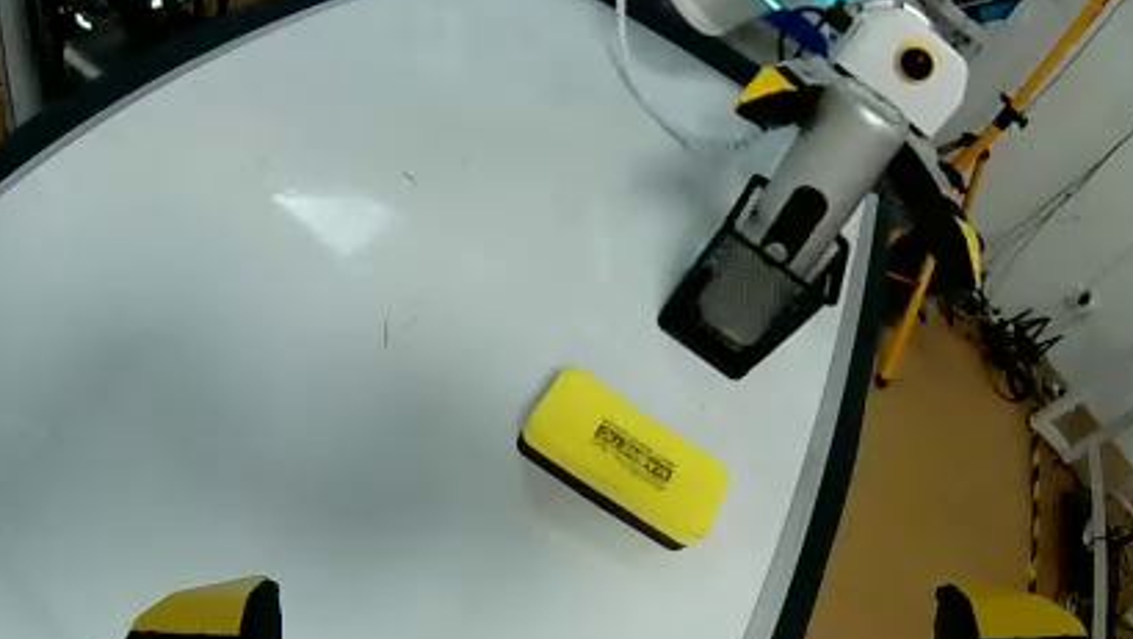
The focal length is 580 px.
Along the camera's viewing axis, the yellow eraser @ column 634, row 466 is 11.5 inches out.
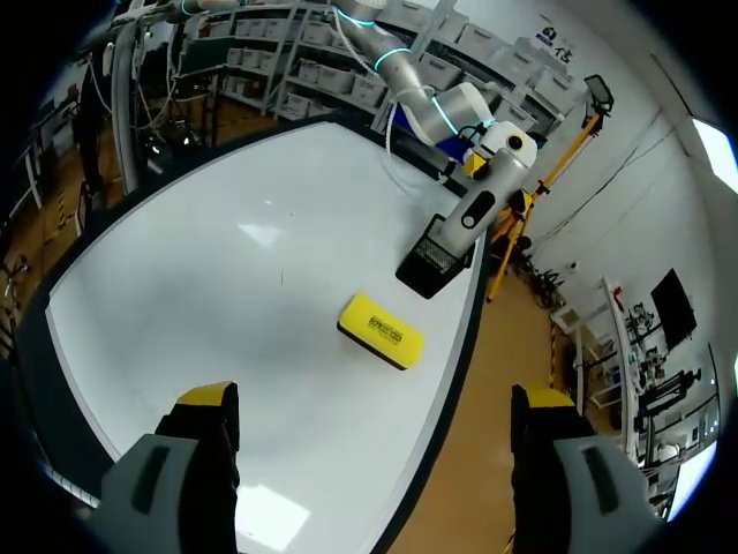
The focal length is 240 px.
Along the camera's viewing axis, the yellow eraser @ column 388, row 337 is 11.5 inches out.
